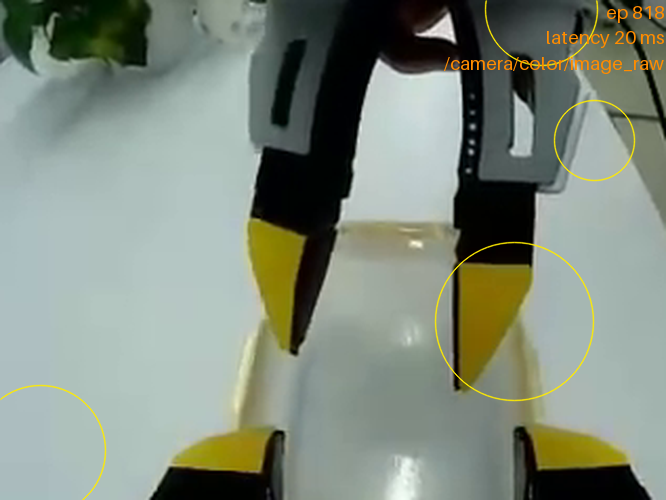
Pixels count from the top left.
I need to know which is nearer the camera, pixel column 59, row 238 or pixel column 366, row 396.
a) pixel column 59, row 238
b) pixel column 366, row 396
b
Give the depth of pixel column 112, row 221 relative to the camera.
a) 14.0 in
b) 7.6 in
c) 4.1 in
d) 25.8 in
a
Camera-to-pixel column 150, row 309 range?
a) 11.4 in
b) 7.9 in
a
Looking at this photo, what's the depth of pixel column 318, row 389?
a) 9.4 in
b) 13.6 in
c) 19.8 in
a
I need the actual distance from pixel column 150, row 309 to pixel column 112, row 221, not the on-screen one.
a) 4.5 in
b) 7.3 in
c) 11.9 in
a
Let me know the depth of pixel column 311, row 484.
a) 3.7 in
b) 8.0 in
b
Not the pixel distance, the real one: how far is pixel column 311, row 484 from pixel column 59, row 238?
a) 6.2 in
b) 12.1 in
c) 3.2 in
b
